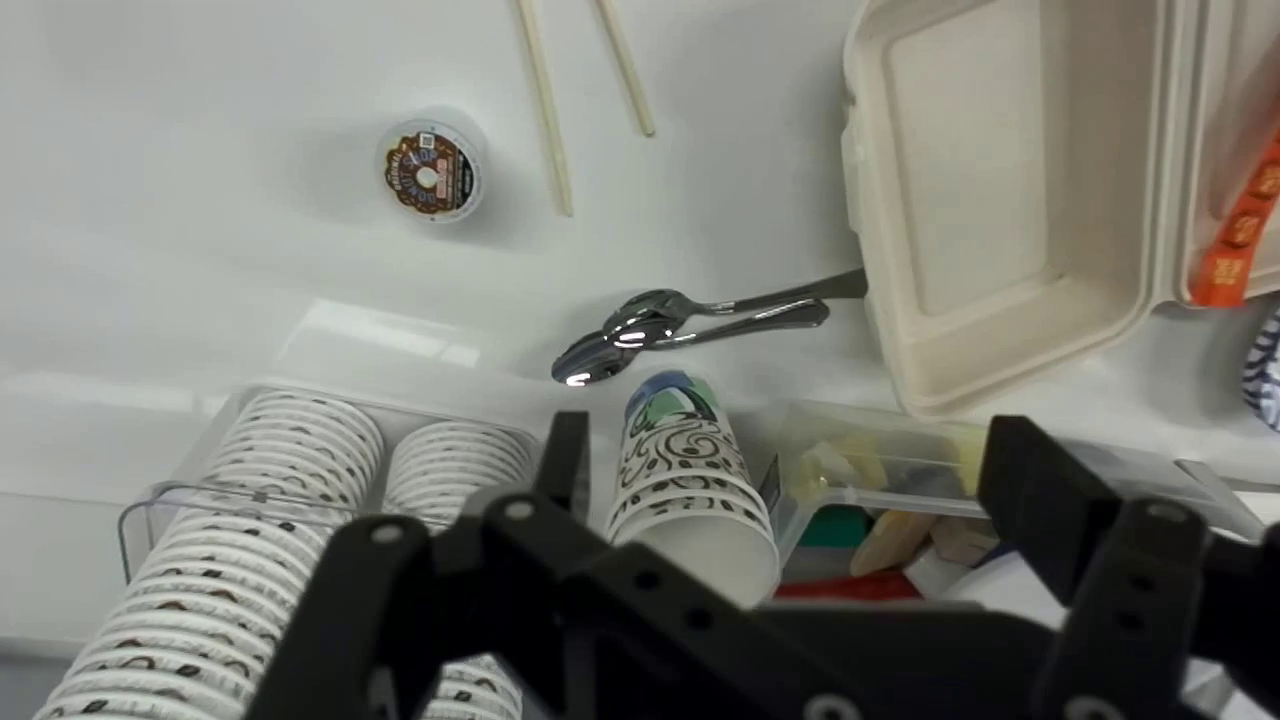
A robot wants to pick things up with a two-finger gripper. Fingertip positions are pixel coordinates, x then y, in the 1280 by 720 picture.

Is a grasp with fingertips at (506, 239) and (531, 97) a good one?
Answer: No

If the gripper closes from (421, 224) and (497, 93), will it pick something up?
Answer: Yes

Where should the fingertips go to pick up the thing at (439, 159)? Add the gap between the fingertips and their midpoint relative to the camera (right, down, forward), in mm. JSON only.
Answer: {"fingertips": [[370, 113], [506, 189]], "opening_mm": 72, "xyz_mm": [-100, -103, 361]}

